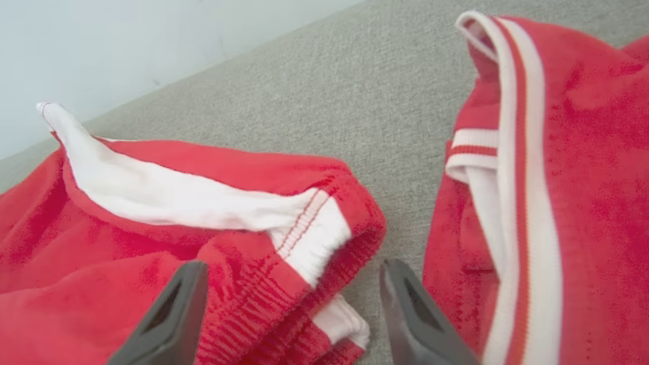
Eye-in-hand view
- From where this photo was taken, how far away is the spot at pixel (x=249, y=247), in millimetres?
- Its depth is about 122 millimetres.
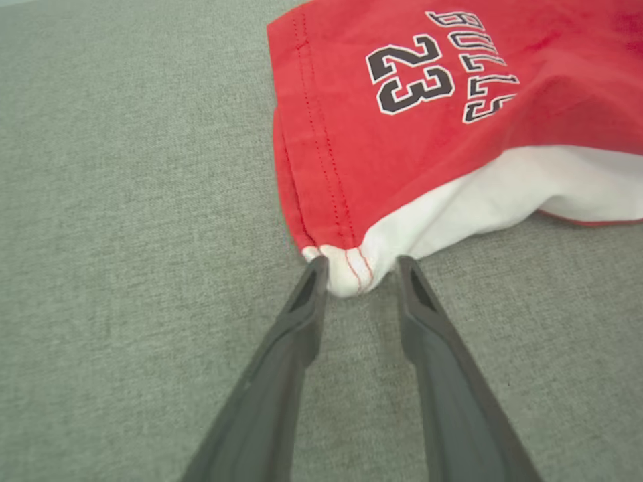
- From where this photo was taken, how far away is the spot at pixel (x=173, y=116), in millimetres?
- Its depth is about 153 millimetres.
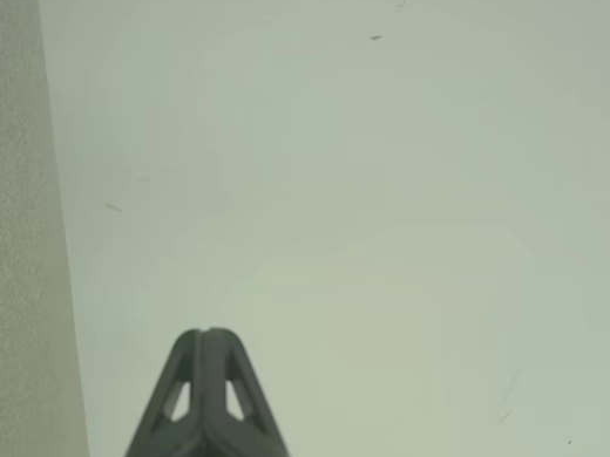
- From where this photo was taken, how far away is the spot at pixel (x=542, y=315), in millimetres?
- Its depth is about 648 millimetres.
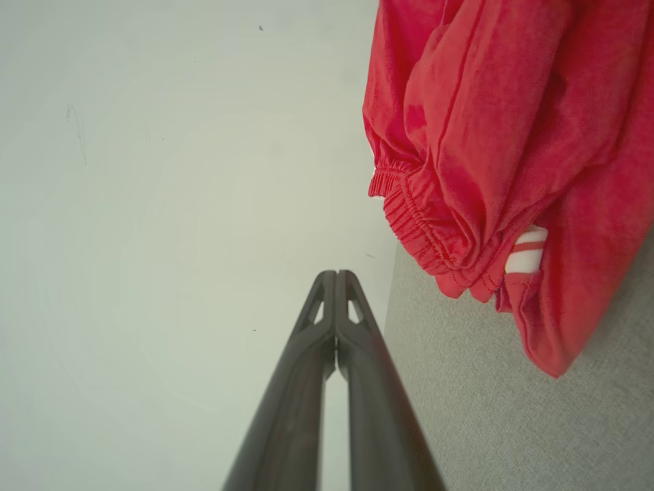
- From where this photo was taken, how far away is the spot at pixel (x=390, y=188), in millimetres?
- Its depth is about 194 millimetres.
